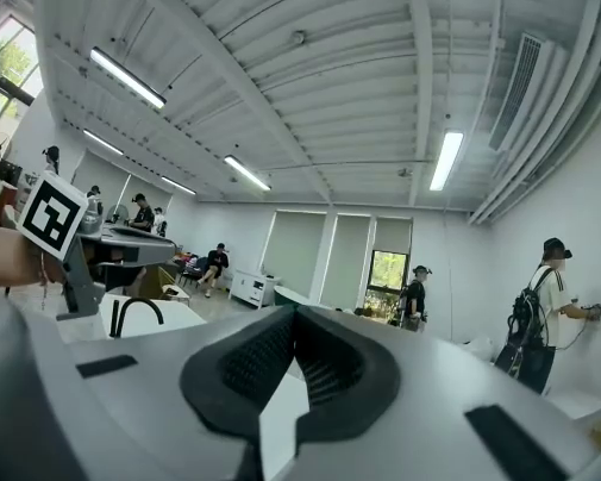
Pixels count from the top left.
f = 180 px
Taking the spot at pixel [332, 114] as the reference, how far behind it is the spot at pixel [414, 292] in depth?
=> approximately 0.77 meters
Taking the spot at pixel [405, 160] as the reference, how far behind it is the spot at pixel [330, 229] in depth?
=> approximately 1.78 meters
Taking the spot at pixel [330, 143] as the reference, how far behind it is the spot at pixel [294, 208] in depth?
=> approximately 2.20 meters
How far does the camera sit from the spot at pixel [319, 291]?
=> approximately 3.67 meters
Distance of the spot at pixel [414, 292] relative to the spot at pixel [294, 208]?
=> approximately 3.16 meters
